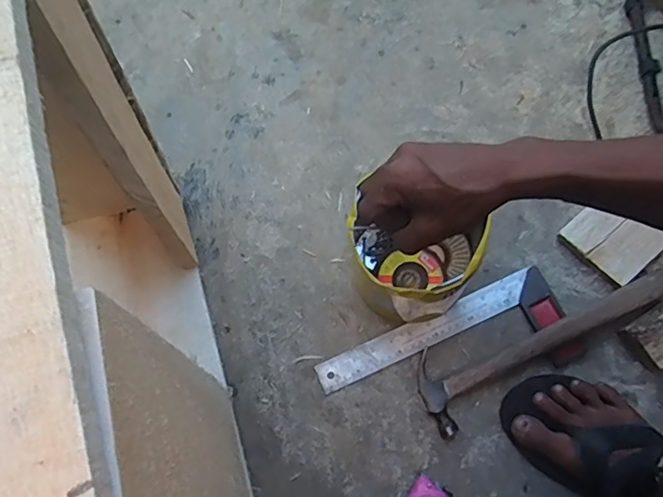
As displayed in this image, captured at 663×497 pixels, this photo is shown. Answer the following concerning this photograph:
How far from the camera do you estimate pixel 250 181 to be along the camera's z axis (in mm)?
736

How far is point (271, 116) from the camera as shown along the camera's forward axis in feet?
2.50

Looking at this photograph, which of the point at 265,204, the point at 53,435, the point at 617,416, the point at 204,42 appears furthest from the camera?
the point at 204,42

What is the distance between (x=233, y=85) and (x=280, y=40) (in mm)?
101

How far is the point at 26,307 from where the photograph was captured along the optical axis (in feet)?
0.62

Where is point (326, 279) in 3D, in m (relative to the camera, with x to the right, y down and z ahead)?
(-0.006, 0.040, 0.683)

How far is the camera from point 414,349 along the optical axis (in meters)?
0.65

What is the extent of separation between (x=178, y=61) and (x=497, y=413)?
0.66m

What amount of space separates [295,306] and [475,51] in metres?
0.45

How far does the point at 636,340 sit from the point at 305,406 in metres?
0.39

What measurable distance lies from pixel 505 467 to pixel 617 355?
188mm

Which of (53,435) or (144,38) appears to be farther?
(144,38)

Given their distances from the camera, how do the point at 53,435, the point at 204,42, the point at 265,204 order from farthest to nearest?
the point at 204,42
the point at 265,204
the point at 53,435

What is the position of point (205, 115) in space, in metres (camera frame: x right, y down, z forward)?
(-0.181, -0.192, 0.774)

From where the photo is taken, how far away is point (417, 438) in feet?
2.01

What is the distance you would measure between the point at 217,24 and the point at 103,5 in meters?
0.18

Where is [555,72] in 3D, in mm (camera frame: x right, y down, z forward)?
(319, -251, 745)

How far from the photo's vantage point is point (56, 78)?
0.32 m

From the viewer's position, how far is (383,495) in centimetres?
59.8

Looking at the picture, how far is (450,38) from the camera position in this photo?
770 millimetres

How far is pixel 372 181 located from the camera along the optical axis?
0.43 meters

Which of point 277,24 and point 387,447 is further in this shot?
point 277,24

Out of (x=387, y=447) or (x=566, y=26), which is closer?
(x=387, y=447)
